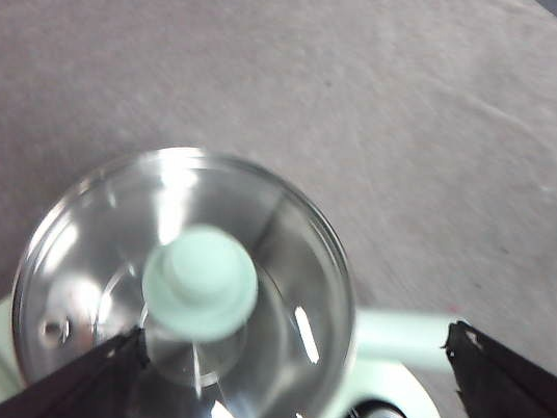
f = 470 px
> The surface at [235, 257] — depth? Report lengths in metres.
0.197 m
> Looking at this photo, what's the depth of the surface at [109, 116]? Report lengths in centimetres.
43.4 cm
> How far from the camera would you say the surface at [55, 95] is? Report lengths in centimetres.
43.4 cm
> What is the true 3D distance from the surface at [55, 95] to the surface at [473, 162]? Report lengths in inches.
16.2 in
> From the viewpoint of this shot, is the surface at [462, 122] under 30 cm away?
no
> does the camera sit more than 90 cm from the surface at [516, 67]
no
